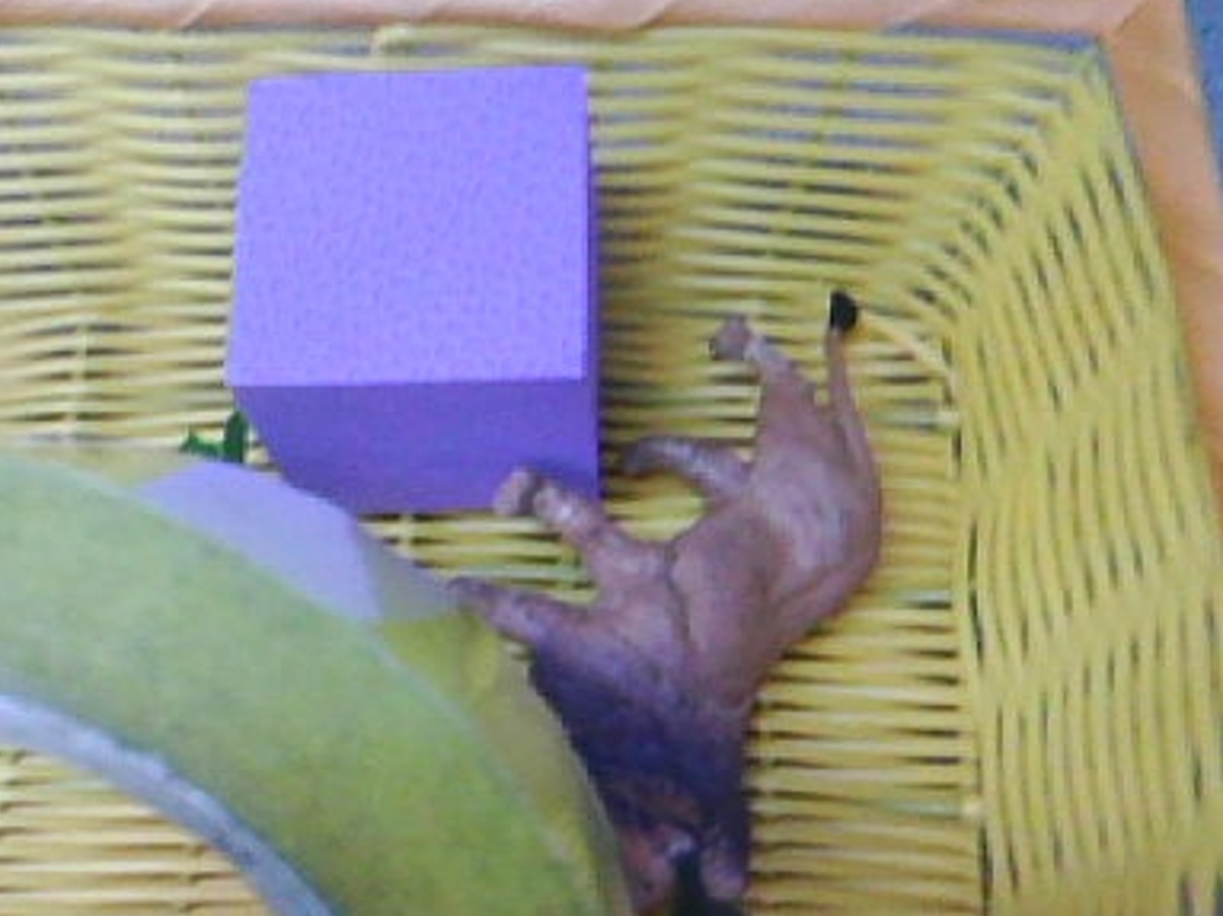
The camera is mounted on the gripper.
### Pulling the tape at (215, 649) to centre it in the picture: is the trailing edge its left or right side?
Left.

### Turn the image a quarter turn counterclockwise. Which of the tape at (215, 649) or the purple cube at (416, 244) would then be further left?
The purple cube.

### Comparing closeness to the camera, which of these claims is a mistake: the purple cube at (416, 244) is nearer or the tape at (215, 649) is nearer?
The purple cube is nearer.

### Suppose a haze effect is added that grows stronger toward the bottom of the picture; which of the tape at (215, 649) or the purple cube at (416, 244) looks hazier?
The tape.

